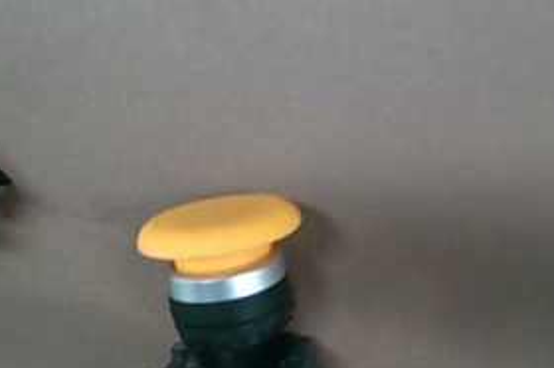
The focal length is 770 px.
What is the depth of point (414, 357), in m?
0.20
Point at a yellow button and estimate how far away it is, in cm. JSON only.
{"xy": [228, 234], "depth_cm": 17.0}
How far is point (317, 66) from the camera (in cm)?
19.1
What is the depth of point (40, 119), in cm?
20.2
